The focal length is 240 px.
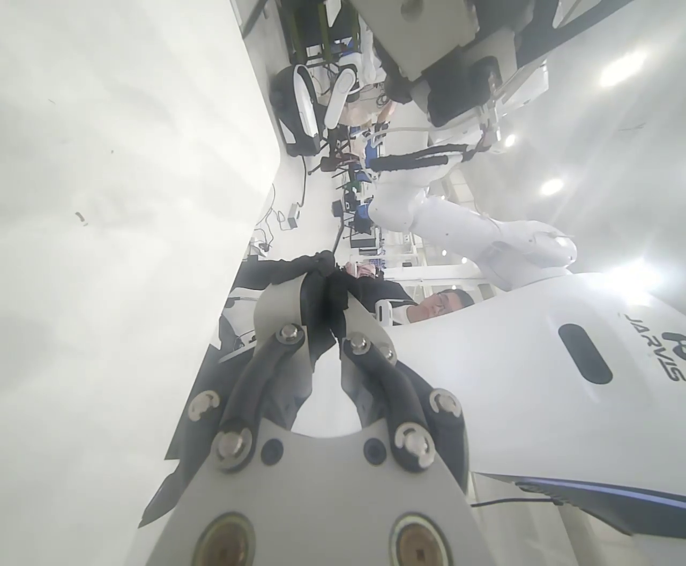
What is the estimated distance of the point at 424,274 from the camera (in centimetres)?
527.1

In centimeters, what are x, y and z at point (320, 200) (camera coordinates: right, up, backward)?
(-14.2, 123.6, -366.7)

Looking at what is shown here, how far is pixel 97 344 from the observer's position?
8.71 inches

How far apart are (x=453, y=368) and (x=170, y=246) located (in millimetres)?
413

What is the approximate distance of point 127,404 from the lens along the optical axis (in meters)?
0.24

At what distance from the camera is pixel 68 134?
206 millimetres

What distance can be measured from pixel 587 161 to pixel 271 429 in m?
5.15

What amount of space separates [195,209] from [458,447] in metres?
0.39

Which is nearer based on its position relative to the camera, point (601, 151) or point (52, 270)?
point (52, 270)

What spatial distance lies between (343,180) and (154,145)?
15.436ft

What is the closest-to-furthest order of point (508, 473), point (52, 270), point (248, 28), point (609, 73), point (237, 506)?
point (237, 506) < point (52, 270) < point (508, 473) < point (248, 28) < point (609, 73)

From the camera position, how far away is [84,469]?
209 mm

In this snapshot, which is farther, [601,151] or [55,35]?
[601,151]

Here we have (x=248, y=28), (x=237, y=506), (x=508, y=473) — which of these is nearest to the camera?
(x=237, y=506)

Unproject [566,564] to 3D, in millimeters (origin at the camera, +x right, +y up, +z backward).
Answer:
(3033, -3631, -3054)

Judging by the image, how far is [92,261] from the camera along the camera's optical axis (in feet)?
0.72

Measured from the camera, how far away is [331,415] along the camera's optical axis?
0.34m

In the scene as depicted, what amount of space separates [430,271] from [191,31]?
5475 mm

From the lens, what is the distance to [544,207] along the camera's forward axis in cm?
393.0

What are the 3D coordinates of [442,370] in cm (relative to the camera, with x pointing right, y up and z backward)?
(16.1, -12.7, -34.1)

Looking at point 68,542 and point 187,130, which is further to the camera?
point 187,130

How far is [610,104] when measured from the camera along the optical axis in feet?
9.82

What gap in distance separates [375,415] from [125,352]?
281 mm
